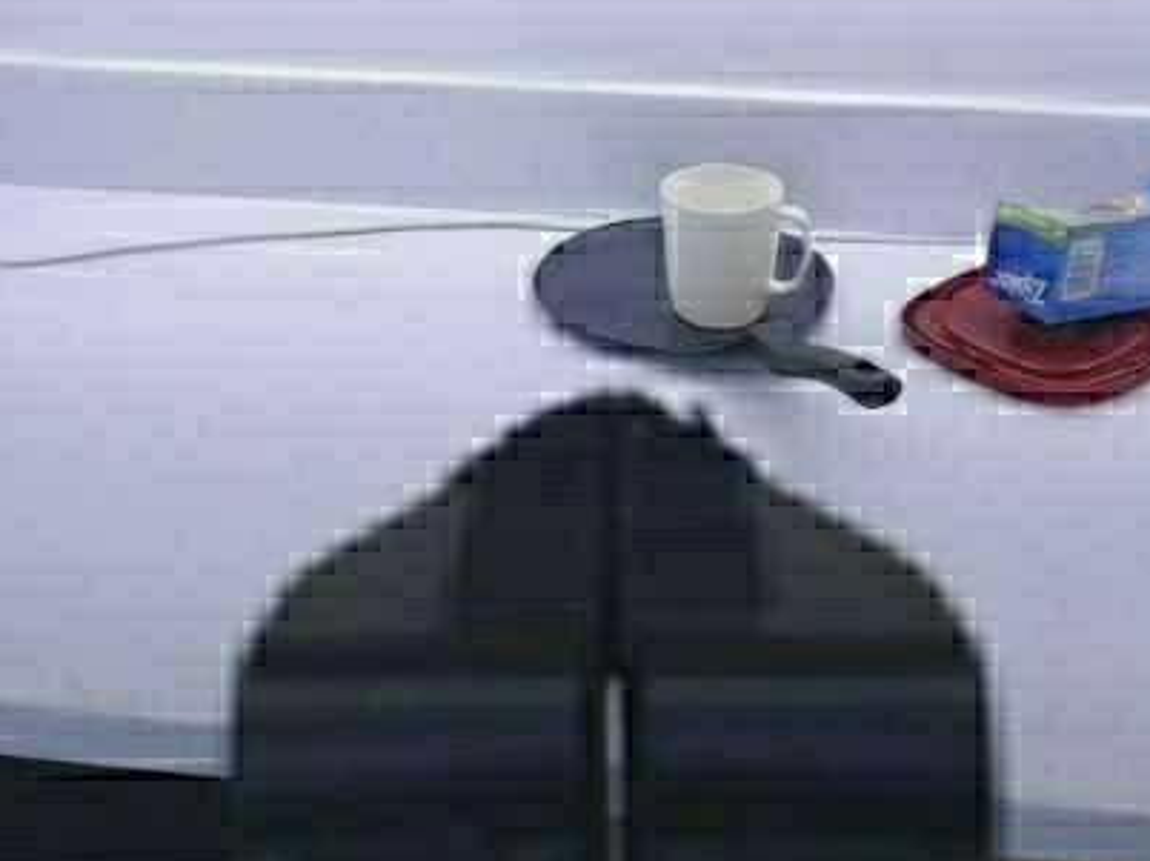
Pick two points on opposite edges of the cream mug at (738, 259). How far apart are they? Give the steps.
Actual size ≈ 9.9 cm
Edge pixels: (733, 165), (743, 324)
Apparent size = sqrt((743 - 733)^2 + (324 - 165)^2) = 159 px
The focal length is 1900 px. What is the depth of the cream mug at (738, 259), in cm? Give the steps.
Distance from the camera = focal length * actual size / apparent size = 1900 * 9.9 / 159 = 118.3 cm
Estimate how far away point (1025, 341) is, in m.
1.120
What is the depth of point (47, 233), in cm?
130.7
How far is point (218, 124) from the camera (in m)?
1.315
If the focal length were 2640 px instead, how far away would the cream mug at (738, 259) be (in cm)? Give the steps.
Distance from the camera = focal length * actual size / apparent size = 2640 * 9.9 / 159 = 164.4 cm
